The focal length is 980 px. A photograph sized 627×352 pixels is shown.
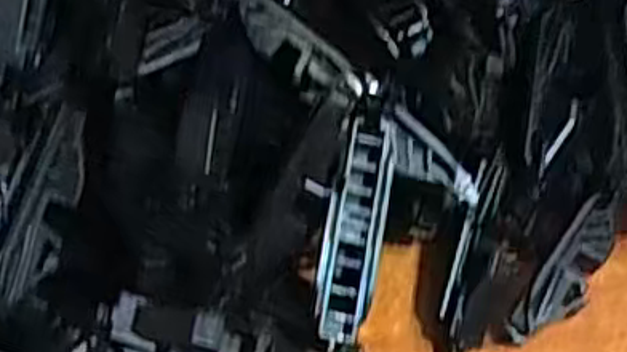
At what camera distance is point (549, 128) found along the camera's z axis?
349mm

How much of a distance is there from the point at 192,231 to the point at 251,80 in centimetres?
5.7

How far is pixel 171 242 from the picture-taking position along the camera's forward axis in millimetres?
306

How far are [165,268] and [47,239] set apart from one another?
3.9 centimetres

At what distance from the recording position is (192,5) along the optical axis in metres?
0.34

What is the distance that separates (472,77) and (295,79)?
7.0 centimetres

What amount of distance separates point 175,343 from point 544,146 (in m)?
0.14

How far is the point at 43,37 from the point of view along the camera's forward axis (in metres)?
0.34

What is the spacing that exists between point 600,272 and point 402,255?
0.243 ft

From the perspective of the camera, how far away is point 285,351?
1.071 feet

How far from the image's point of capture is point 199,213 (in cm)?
30.9

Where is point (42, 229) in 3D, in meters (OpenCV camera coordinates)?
(-0.084, 0.017, 0.308)

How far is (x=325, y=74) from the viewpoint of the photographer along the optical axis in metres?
0.33

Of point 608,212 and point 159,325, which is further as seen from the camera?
point 608,212

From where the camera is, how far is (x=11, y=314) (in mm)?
293

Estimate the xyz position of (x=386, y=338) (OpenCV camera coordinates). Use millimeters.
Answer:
(26, 58, 342)

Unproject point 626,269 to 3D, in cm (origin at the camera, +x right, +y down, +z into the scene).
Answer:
(11.6, 3.5, 35.8)

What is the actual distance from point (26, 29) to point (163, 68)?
52 millimetres

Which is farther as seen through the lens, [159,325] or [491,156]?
[491,156]

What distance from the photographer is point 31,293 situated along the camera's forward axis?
0.981 ft
